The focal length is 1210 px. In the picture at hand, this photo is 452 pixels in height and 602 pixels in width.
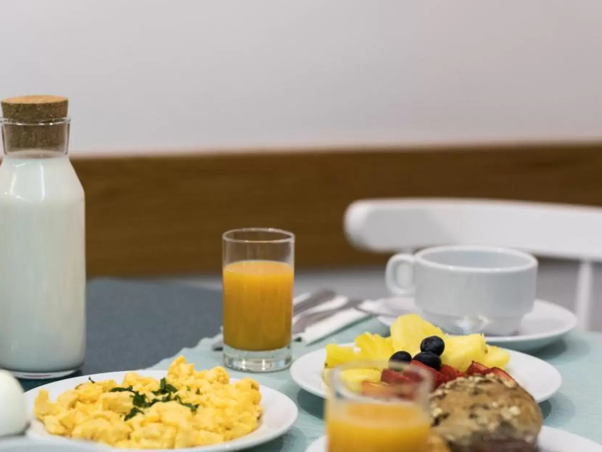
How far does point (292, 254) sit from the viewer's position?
133 cm

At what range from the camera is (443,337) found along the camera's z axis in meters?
1.24

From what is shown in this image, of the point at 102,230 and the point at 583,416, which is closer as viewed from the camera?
the point at 583,416

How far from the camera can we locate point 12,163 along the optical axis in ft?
4.11

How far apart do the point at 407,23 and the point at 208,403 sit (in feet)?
5.54

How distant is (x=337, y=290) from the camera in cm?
274

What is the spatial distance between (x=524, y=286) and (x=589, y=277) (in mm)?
466

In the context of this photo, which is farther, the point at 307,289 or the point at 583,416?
the point at 307,289

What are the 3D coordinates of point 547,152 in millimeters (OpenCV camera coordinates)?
(531, -159, 2672)

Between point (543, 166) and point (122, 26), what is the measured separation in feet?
3.14

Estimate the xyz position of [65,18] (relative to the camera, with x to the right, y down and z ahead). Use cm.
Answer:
(-48, -42, 245)

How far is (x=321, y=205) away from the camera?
261 centimetres

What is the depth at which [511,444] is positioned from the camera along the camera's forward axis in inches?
35.9

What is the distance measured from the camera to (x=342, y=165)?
2.59 metres

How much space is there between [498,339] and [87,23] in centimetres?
136

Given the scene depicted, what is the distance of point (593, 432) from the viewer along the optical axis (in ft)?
3.77

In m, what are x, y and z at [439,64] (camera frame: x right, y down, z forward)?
(0.30, -0.35, 2.66)

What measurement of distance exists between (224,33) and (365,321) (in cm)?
114

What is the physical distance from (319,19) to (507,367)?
4.72ft

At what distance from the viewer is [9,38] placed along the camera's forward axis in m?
2.42
